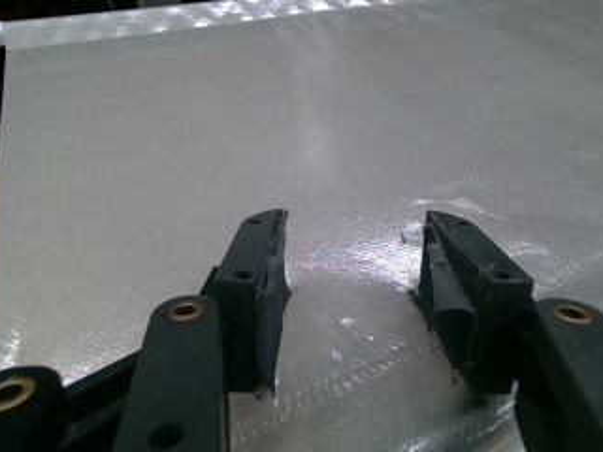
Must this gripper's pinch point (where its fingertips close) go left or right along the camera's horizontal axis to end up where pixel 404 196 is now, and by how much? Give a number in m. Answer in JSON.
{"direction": "right", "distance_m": 0.033}

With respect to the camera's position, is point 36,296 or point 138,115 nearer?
point 36,296

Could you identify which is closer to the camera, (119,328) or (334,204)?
(119,328)

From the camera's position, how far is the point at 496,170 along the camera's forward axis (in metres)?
0.204

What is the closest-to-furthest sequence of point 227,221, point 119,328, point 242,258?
point 242,258, point 119,328, point 227,221

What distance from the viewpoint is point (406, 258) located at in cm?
16.1

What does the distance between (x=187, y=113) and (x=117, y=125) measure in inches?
1.49

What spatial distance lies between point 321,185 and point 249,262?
11.7 cm

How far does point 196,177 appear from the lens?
19.8 centimetres

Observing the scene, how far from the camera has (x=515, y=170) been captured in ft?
0.671

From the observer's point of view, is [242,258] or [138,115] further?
[138,115]

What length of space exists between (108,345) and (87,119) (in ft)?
0.536

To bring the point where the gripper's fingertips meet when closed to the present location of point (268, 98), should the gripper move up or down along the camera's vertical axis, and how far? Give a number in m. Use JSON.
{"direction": "up", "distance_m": 0.081}

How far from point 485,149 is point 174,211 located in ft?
0.535

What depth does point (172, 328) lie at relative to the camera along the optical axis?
6.6 centimetres

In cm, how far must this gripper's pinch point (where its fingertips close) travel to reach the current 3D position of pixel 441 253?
2.3

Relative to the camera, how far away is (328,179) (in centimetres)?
19.7

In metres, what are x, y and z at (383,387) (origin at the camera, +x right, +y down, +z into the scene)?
(0.020, 0.039, 0.099)

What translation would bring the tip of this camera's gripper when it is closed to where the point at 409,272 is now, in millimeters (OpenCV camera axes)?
(26, 16, 44)

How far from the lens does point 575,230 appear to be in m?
0.172

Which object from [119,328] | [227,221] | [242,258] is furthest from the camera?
[227,221]

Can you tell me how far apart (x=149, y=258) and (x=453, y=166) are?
150mm

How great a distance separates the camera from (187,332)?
65 mm

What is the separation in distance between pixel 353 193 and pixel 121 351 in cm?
11.7

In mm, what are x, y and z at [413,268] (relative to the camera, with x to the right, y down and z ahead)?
(44, 16, 157)

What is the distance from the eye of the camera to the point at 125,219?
177mm

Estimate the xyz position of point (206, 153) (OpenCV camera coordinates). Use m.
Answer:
(-0.048, -0.037, 0.212)
